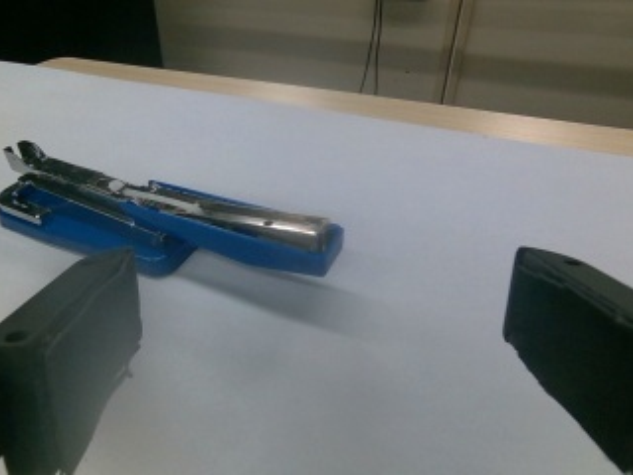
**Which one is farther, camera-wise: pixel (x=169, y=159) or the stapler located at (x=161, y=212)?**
pixel (x=169, y=159)

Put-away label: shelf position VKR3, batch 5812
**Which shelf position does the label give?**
The label gives shelf position VKR3.

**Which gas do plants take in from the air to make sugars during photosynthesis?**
Plants take in carbon dioxide during photosynthesis.

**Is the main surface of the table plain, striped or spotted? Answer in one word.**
Plain

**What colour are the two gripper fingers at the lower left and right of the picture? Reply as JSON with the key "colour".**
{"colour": "black"}

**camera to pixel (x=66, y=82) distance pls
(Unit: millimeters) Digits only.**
445

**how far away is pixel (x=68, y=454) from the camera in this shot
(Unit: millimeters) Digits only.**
64

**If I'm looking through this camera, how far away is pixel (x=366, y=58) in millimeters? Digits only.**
1371

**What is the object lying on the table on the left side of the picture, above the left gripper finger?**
It is a stapler.

